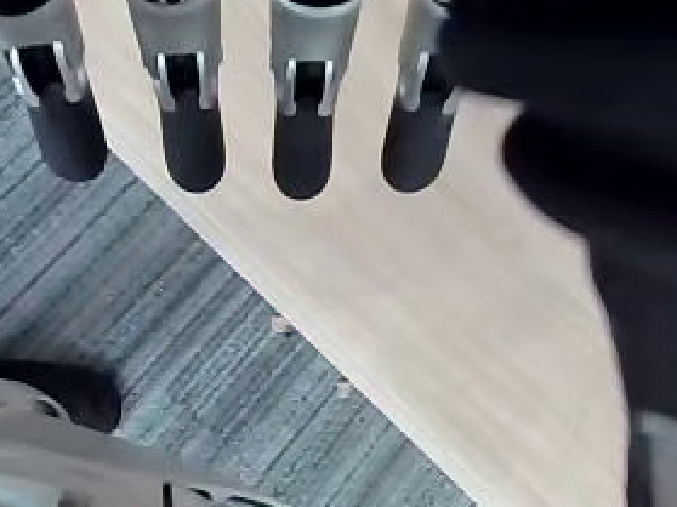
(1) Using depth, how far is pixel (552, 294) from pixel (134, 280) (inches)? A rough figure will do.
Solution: 14 inches
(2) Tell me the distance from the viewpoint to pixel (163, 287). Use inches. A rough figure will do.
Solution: 24 inches
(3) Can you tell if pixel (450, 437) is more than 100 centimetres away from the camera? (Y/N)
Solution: N
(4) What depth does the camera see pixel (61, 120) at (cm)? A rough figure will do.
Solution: 15 centimetres
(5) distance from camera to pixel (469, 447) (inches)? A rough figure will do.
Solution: 25 inches
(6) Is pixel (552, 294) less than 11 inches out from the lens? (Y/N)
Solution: N
